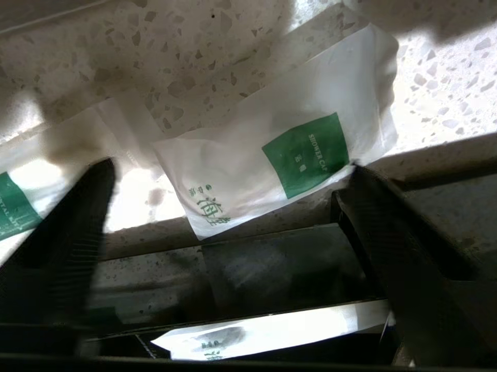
**Question:** What's the overall length of the shower-cap packet?
A. 8.9 cm
B. 13.4 cm
**Answer:** A. 8.9 cm

